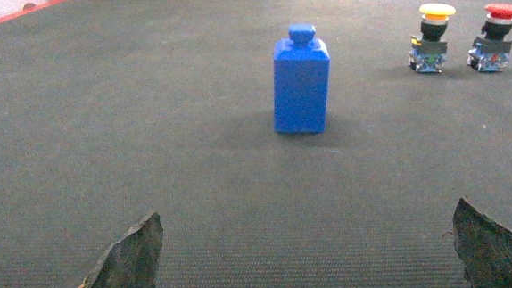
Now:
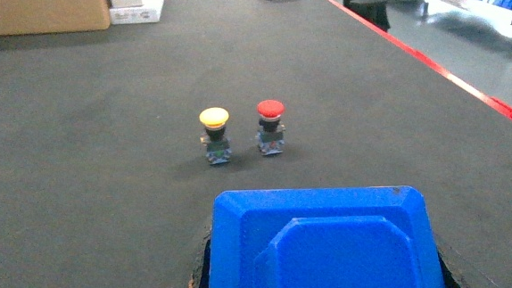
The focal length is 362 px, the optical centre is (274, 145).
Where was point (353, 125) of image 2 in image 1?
out of view
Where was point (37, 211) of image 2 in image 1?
[238, 86]
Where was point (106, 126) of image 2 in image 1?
hidden
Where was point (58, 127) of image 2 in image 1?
[235, 39]
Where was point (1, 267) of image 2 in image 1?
[216, 118]
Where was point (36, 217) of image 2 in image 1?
[238, 89]
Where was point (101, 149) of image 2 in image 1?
hidden
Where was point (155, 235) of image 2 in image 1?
[380, 115]
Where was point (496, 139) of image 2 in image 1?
out of view
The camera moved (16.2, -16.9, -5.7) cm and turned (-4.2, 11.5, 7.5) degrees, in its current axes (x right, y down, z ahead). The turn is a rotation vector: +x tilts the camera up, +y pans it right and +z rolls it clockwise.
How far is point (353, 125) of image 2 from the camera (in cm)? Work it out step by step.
In image 1: out of view, so can't triangulate
Depth ≈ 61.9 cm
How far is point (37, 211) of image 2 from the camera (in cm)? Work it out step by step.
In image 1: (238, 86)
Lens distortion: small
Without the rotation = (238, 86) rotated by (4.2, -11.5, -7.5) degrees = (151, 66)
Disparity in y = 66 - 211 = -145 px
Pixels from centre = 66 - 145 = -79 px
Depth = (focal length · move down - pixels from centre · move ahead) / disparity = (362 · (-16.9) - (-79) · (-5.7)) / (-145) = (-6117.8 - 450.3) / (-145) = -6568.1 / (-145) = 45.3 cm
